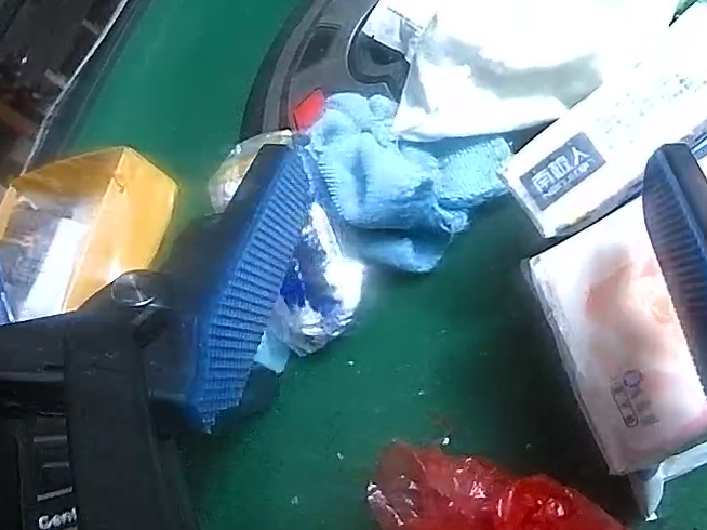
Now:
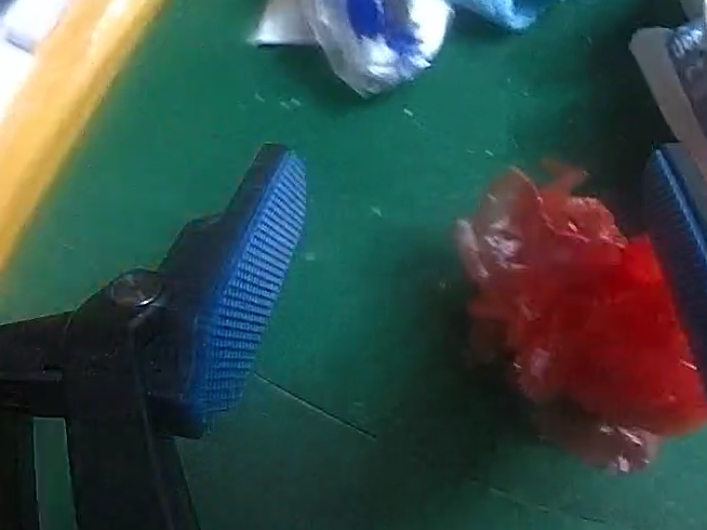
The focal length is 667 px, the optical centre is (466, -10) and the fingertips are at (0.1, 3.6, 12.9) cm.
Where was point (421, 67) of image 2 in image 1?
[343, 324]
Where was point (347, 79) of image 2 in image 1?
[288, 342]
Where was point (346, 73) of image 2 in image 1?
[286, 336]
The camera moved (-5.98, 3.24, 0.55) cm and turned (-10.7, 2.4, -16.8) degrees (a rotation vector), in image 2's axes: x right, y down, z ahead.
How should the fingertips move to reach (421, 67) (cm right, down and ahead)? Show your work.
Same point in image 1: (343, 324)
Lens distortion: too large to triangulate
Estimated depth ≈ 21.6 cm
Right of the camera = (x - centre x) * depth / focal length = (421 - 466) * 21.6 / 667 = -1.5 cm
Down from the camera = (y - centre y) * depth / focal length = (67 - (-10)) * 21.6 / 667 = 2.5 cm
Offset = (right, down, depth) - fingertips = (-1.5, 2.5, 21.6) - (0.1, 3.6, 12.9) = (-1.6, -1.1, 8.7) cm
Between the fingers? no
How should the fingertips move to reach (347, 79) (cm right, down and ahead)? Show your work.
Same point in image 1: (288, 342)
Lens distortion: too large to triangulate
Estimated depth ≈ 22.0 cm
Right of the camera = (x - centre x) * depth / focal length = (347 - 466) * 22.0 / 667 = -3.9 cm
Down from the camera = (y - centre y) * depth / focal length = (79 - (-10)) * 22.0 / 667 = 2.9 cm
Offset = (right, down, depth) - fingertips = (-3.9, 2.9, 22.0) - (0.1, 3.6, 12.9) = (-4.0, -0.7, 9.1) cm
Between the fingers? no
